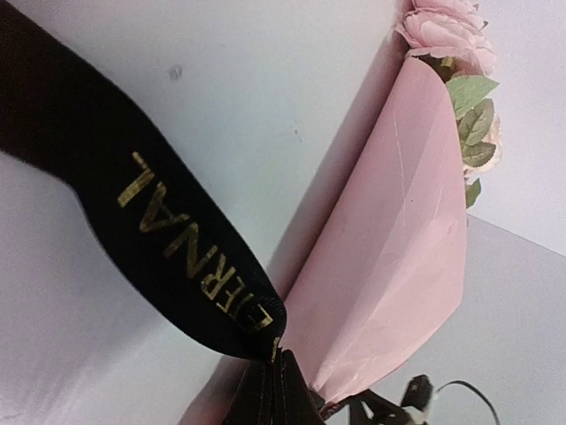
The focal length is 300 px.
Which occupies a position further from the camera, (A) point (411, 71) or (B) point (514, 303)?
(B) point (514, 303)

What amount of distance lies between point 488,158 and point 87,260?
23.7cm

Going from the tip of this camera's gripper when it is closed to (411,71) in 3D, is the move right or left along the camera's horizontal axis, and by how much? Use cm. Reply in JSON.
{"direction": "right", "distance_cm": 7.9}

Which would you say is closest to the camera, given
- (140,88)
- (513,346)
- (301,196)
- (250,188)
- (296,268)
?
(140,88)

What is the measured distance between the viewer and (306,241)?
0.16 m

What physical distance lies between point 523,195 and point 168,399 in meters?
0.77

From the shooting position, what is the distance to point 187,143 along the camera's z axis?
0.261 ft

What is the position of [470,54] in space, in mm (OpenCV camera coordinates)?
(113, -88, 133)

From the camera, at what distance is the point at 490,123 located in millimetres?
170

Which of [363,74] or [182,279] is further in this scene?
[363,74]

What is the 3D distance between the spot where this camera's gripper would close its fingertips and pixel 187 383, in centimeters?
5.6

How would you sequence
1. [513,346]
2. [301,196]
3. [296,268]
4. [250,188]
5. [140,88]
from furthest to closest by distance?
[513,346], [296,268], [301,196], [250,188], [140,88]

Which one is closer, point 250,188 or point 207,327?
point 207,327

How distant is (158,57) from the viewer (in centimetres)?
6.3

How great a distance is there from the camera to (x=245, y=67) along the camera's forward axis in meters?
0.09

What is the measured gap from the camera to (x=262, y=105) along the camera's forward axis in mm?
97

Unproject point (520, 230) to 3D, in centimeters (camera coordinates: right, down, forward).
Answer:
(68.0, 6.5, 64.3)

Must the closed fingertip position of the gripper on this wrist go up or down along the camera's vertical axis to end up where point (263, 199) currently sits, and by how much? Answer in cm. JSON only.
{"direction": "up", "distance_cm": 5.5}

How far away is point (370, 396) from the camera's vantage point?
29.9 centimetres

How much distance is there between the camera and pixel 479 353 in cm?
57.3

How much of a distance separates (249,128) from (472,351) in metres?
0.80

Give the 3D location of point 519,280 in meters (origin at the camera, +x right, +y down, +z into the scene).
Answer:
(0.656, 0.196, 0.608)

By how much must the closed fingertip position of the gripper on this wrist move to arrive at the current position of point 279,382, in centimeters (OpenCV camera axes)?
(0.1, -0.5, -2.2)

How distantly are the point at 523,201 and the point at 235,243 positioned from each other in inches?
30.21

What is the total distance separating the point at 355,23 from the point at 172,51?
0.10 metres

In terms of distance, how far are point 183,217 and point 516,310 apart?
86.6cm

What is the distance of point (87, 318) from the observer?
2.78 inches
